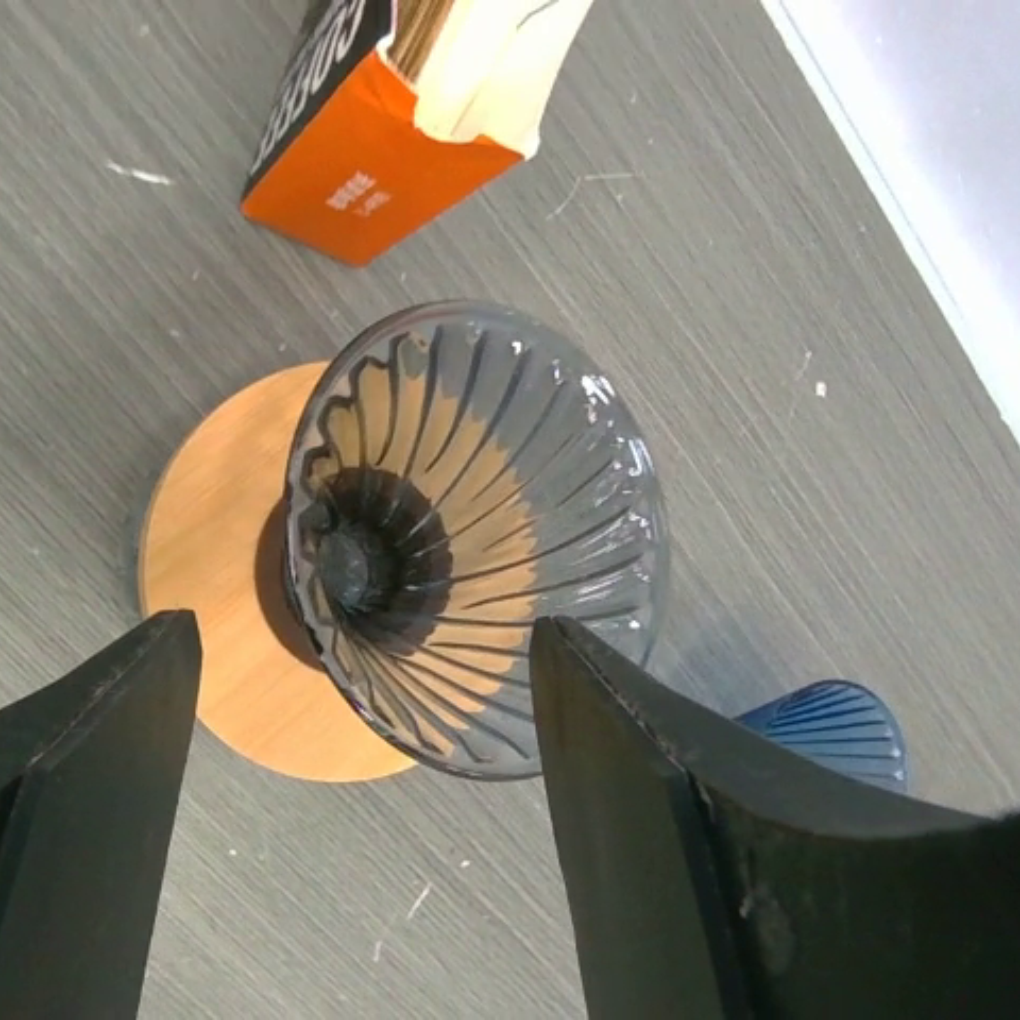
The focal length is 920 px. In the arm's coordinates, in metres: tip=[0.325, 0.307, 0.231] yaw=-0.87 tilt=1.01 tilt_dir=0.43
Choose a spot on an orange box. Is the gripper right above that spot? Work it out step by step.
Orange box: pixel (370, 160)
Going straight down, the gripper lands at: (290, 626)
Gap right in the image ≈ 0.049 m
Gap up in the image ≈ 0.140 m
Image right, in the arm's axes = (cos(yaw), sin(yaw)) = (cos(-0.87), sin(-0.87)) = (0.645, -0.764)
Image up, in the arm's axes = (-sin(yaw), cos(yaw)) = (0.764, 0.645)
Move = gap right * image right + gap up * image up = 0.049 * (0.645, -0.764) + 0.140 * (0.764, 0.645) = (0.139, 0.053) m
New position = tip + move = (0.325, 0.307) + (0.139, 0.053) = (0.464, 0.360) m
Distance to move = sqrt(0.139^2 + 0.053^2) = 0.149 m
Lined up (within 0.02 m)? 0.149 >= 0.02, so no
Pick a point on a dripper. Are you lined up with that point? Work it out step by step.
Dripper: pixel (477, 542)
Going straight down, the gripper lands at: (290, 626)
Gap right in the image ≈ 0.075 m
Gap up in the image ≈ 0.022 m
Image right, in the arm's axes = (cos(yaw), sin(yaw)) = (cos(-0.87), sin(-0.87)) = (0.645, -0.764)
Image up, in the arm's axes = (-sin(yaw), cos(yaw)) = (0.764, 0.645)
Move = gap right * image right + gap up * image up = 0.075 * (0.645, -0.764) + 0.022 * (0.764, 0.645) = (0.065, -0.043) m
New position = tip + move = (0.325, 0.307) + (0.065, -0.043) = (0.390, 0.264) m
Distance to move = sqrt(0.065^2 + (-0.043)^2) = 0.078 m
Lined up (within 0.02 m)? 0.078 >= 0.02, so no
